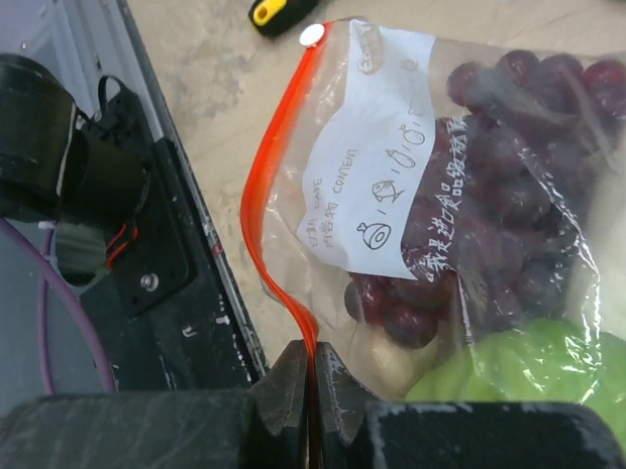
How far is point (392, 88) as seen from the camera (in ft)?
0.586

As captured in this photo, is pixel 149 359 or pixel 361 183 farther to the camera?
pixel 149 359

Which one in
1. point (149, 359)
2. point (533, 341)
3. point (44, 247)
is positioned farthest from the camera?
point (44, 247)

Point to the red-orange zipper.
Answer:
(255, 184)

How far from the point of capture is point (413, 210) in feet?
0.514

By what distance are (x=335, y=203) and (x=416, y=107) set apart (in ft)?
0.174

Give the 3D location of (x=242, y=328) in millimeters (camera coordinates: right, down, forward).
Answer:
(-48, 64, 299)

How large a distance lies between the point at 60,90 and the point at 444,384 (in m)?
0.267

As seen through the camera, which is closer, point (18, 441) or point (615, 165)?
point (18, 441)

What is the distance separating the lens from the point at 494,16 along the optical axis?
264 mm

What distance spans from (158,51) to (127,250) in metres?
0.189

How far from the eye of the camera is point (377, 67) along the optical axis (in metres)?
0.182

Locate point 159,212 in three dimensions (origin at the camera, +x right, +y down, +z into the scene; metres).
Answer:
(-0.118, -0.017, 0.337)

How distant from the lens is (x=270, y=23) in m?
0.322

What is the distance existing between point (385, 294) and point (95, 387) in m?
0.283

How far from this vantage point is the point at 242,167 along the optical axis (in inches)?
12.89

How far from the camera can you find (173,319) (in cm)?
31.9

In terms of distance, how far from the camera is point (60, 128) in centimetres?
26.3
